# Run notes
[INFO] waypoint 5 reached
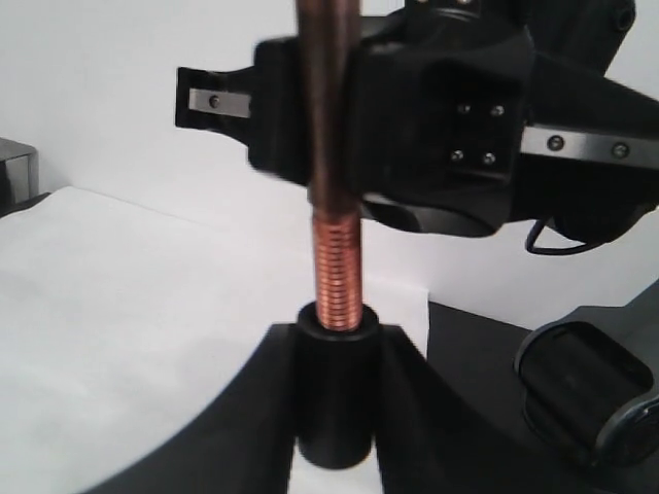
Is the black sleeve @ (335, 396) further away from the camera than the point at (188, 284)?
nope
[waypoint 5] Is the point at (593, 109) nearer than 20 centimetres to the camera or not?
yep
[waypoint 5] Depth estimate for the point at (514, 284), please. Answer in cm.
72.9 centimetres
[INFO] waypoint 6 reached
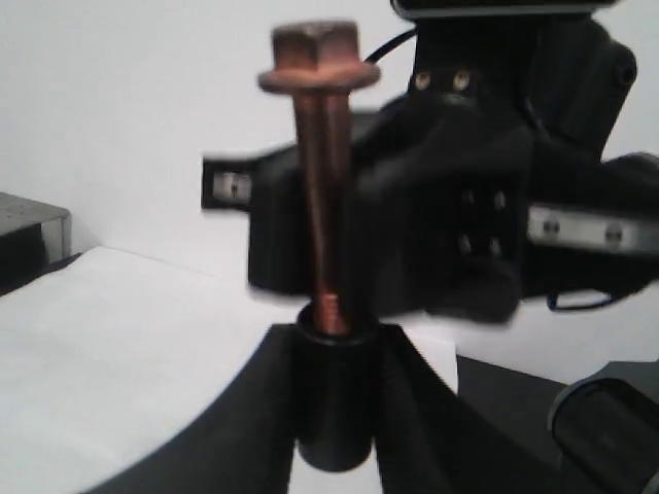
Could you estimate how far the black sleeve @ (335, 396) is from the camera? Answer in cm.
10.4 centimetres
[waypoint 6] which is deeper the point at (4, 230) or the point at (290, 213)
the point at (4, 230)
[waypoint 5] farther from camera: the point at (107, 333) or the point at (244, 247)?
the point at (244, 247)
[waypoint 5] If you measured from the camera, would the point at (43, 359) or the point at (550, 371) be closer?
the point at (550, 371)
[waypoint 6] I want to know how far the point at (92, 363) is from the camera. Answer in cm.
56.1 centimetres
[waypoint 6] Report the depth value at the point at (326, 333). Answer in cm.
10.3 centimetres
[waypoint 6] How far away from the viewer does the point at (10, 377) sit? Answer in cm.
51.6 centimetres
